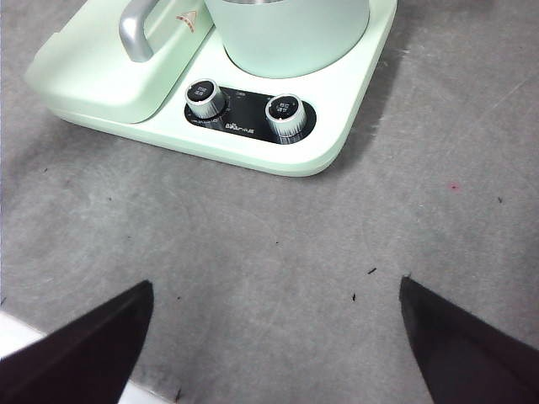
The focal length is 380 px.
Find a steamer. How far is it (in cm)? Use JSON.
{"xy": [286, 34], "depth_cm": 32.6}
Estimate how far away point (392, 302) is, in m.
0.30
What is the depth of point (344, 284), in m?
0.32
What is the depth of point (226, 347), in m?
0.32
